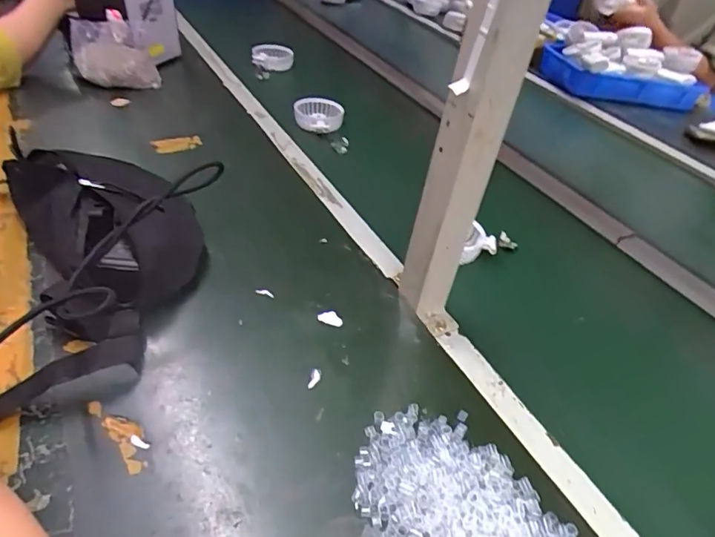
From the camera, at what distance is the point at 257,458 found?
39.9 centimetres

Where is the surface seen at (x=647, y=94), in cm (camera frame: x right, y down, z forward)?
(71.4, -42.9, 121.3)

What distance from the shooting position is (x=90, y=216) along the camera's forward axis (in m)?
0.493

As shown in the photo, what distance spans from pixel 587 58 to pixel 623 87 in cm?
11.6

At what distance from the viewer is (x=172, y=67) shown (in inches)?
37.44

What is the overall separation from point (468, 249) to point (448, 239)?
7.07 inches

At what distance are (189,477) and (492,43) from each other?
40.5 cm

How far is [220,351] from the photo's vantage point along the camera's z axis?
475 mm

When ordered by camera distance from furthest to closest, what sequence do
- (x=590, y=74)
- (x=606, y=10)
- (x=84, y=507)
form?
1. (x=606, y=10)
2. (x=590, y=74)
3. (x=84, y=507)

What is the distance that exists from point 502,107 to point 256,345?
310mm

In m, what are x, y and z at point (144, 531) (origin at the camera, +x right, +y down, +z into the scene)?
(-0.151, 0.186, 0.348)

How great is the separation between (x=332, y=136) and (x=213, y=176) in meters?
0.425

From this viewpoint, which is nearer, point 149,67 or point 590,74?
point 149,67

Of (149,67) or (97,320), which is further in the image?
(149,67)

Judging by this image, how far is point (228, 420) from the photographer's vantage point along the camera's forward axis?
16.57 inches

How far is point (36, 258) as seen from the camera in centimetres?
52.8

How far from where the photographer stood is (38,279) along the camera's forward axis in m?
0.520

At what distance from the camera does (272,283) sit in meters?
0.542

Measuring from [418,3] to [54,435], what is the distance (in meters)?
1.708

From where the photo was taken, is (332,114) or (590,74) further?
(590,74)

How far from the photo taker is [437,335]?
52.8 cm

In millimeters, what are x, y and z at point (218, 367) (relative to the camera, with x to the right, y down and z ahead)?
(-130, 93, 460)

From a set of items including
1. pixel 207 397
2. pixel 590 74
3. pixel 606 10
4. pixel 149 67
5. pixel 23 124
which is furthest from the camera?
pixel 606 10
